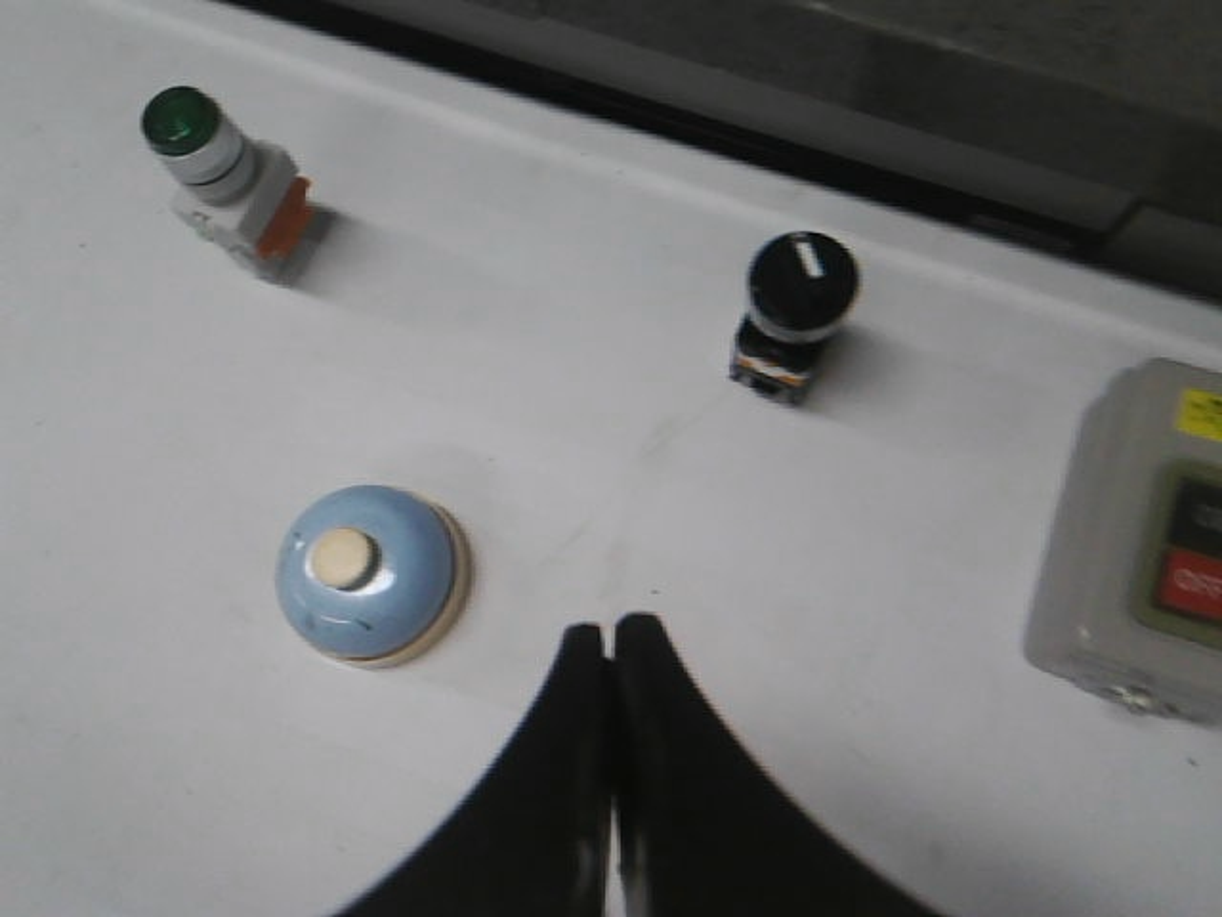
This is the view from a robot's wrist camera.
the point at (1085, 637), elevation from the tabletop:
0.05 m.
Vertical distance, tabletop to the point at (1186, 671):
0.05 m.
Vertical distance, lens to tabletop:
0.33 m.
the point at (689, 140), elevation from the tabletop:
0.00 m.
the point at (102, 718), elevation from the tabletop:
0.00 m.
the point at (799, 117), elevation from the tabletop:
0.02 m.
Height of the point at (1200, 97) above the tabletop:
0.10 m.
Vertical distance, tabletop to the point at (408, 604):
0.03 m.
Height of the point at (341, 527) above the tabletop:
0.04 m.
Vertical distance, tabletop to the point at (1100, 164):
0.07 m.
